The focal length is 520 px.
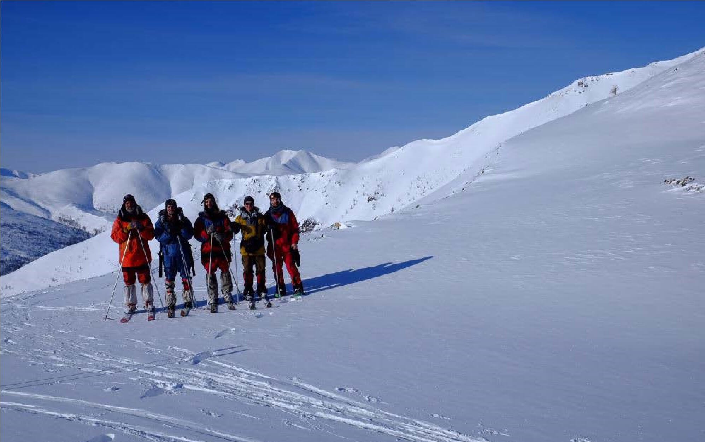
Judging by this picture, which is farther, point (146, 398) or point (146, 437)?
point (146, 398)

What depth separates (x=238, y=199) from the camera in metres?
74.8

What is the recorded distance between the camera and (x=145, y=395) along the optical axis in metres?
4.97

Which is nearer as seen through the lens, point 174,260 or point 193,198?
point 174,260

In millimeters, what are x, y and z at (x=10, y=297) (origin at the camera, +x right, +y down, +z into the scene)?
(-7896, 1760, 12031)

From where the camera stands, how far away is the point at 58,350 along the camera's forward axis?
6602 mm

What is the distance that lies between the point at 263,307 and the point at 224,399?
4.16 metres

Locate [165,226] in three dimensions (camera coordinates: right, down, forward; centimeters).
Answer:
(-314, 10, 874)

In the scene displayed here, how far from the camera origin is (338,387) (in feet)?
17.3

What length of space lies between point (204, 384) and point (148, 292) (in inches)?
156

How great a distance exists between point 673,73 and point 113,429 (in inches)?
1566

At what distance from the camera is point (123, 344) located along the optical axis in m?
6.87

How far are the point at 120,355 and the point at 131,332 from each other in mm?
1299

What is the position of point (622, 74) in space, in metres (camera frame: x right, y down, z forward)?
(29.41, -15.99, 56.72)

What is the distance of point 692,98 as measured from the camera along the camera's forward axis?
27906 millimetres

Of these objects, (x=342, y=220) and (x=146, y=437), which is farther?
(x=342, y=220)

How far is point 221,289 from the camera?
984 cm

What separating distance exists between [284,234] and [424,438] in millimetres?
6086

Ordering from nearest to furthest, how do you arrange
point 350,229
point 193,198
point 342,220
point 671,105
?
point 350,229
point 671,105
point 342,220
point 193,198

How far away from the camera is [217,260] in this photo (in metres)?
9.03

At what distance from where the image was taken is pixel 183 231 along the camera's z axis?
8875 millimetres

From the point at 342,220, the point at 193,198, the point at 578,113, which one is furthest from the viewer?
the point at 193,198

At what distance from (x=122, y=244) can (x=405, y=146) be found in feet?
191
